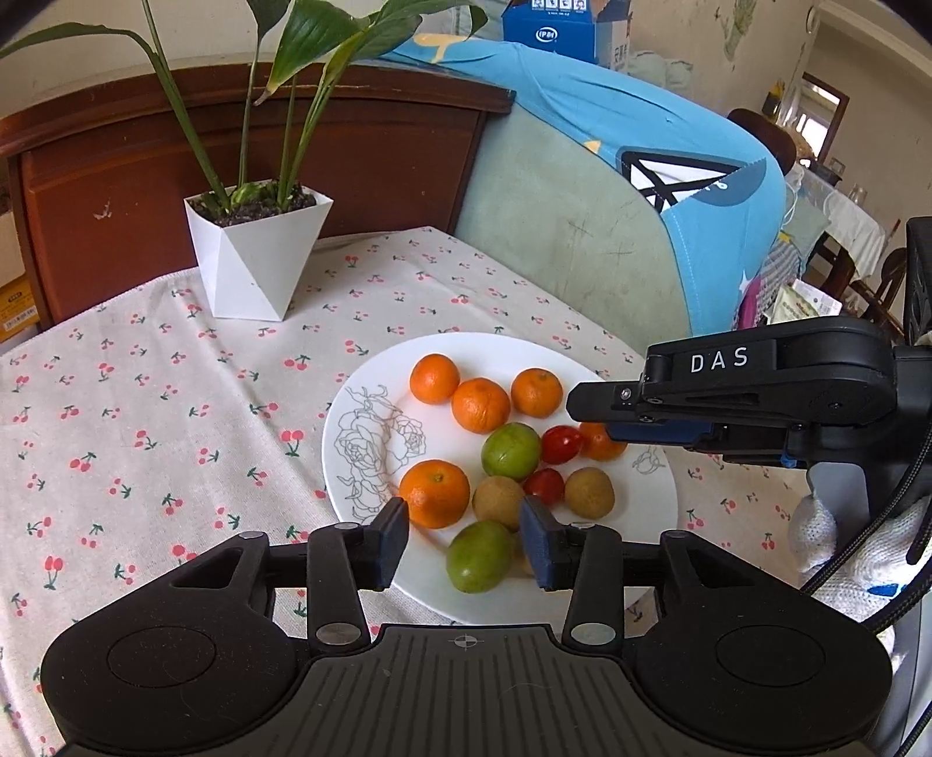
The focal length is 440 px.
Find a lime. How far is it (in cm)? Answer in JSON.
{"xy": [512, 448], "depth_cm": 21.6}
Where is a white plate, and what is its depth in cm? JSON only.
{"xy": [377, 430], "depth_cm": 22.8}
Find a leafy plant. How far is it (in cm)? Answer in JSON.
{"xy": [338, 38], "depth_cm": 9.4}
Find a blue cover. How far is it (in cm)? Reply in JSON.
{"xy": [723, 229], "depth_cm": 30.5}
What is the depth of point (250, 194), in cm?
23.7
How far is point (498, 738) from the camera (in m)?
0.040
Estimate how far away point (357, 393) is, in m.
0.239
